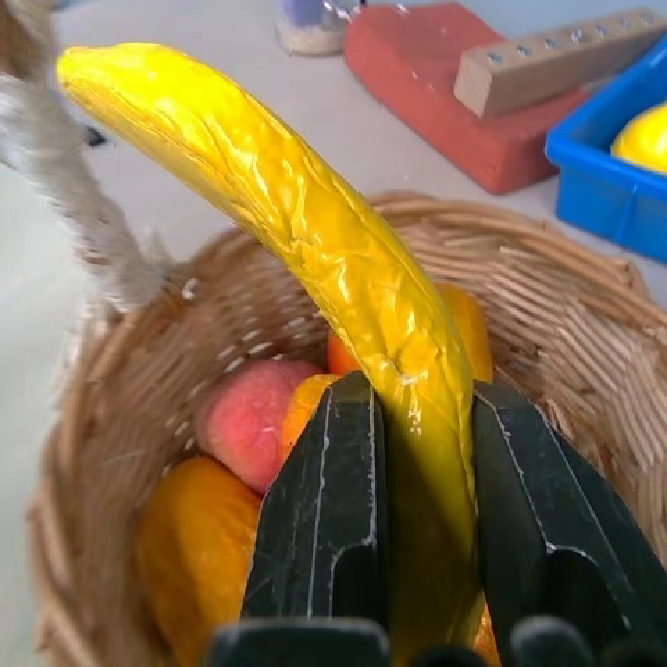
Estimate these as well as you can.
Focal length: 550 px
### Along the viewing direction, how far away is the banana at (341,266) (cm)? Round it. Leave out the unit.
9

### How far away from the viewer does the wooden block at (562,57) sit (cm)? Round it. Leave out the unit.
39

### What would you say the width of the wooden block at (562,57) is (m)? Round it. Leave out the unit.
0.05

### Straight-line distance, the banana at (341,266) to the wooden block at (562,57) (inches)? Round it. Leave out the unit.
15

